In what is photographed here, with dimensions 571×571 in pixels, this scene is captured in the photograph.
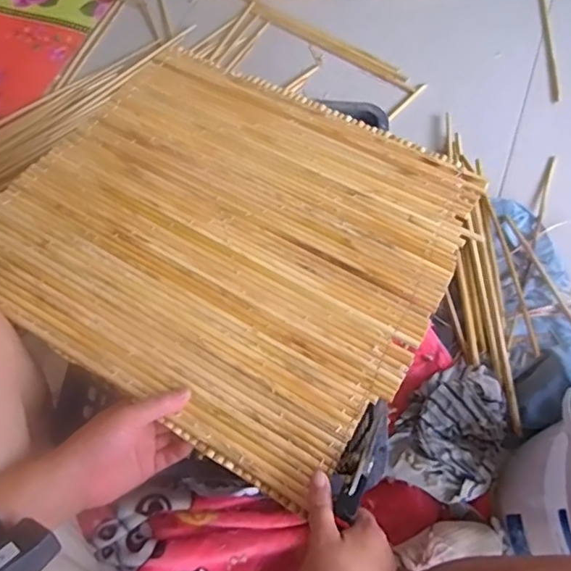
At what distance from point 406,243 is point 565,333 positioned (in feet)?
1.418

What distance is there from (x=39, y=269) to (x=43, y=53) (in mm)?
872

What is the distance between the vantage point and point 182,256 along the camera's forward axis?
1.917 feet

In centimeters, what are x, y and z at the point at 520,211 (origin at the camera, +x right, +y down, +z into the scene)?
(43.6, -13.8, 98.7)

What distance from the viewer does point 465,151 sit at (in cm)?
104.5

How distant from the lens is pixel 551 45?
1205 mm

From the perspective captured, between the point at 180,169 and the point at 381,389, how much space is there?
1.152ft

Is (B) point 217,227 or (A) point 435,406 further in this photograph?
(A) point 435,406

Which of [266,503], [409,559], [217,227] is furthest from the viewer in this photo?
[266,503]

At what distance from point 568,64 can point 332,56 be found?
1.812 ft

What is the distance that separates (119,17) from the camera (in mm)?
1256

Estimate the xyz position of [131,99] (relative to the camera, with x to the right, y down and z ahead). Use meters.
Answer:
(-0.204, -0.247, 0.696)

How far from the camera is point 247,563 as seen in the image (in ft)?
2.458

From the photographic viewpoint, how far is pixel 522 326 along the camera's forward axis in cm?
86.7

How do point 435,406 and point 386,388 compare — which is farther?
point 435,406

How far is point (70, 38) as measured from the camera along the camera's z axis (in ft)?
4.057

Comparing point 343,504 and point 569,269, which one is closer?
point 343,504

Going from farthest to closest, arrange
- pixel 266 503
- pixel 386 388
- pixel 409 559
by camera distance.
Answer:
pixel 266 503, pixel 409 559, pixel 386 388

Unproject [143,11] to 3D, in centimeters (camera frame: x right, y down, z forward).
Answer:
(-34.3, -66.1, 125.2)

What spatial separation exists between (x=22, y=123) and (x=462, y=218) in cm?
92.4

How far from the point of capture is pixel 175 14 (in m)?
1.255

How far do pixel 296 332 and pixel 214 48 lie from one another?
35.45 inches

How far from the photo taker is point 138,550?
29.12 inches
